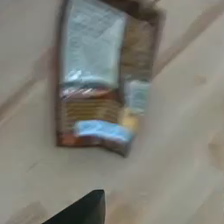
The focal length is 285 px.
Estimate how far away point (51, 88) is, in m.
0.196
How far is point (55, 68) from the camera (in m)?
0.196
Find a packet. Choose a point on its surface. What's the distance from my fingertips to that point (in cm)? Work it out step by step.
Where the fingertips would meet: pixel (166, 200), depth ≈ 11.0 cm
Packet: pixel (104, 78), depth ≈ 19.4 cm
Forward = object depth − fingertip depth = 19.4 − 11.0 = 8.4 cm
Right of the fingertips ≈ -3.5 cm
Down from the fingertips ≈ -6.8 cm
Straight-line distance = √(forward² + right² + down²) = √(8.4² + (-3.5)² + (-6.8)²) = 11.4 cm
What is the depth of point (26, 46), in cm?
18.4
